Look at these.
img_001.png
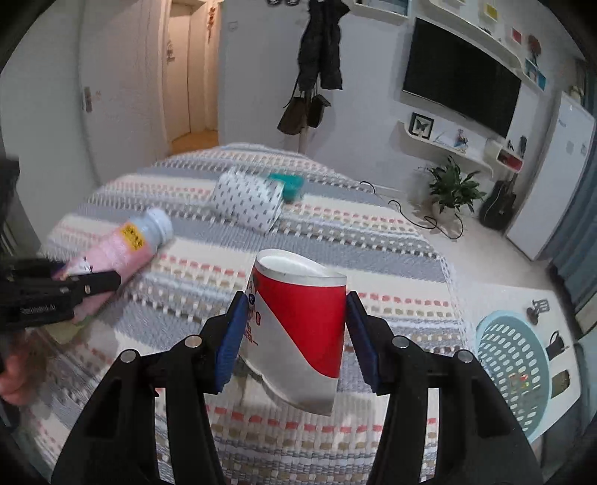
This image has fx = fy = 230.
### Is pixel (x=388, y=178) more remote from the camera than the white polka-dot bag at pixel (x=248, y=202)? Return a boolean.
True

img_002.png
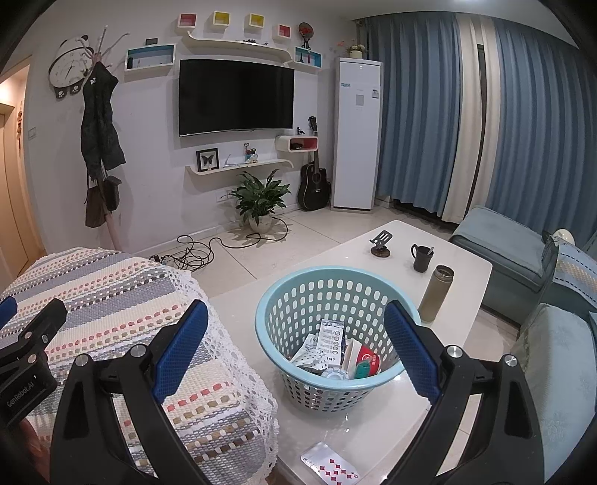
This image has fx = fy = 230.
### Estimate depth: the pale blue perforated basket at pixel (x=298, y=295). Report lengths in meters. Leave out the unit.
0.46

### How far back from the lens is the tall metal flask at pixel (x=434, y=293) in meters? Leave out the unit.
0.59

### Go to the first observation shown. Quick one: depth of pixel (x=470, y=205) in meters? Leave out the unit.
1.43

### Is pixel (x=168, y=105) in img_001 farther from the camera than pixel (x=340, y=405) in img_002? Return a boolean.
True

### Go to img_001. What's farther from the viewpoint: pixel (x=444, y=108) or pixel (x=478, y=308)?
pixel (x=444, y=108)

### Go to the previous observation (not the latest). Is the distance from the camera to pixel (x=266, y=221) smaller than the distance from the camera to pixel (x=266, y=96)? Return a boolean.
True

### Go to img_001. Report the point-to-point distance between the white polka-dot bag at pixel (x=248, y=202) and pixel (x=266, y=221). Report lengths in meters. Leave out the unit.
0.03

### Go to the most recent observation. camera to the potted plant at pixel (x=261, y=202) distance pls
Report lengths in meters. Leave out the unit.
1.80

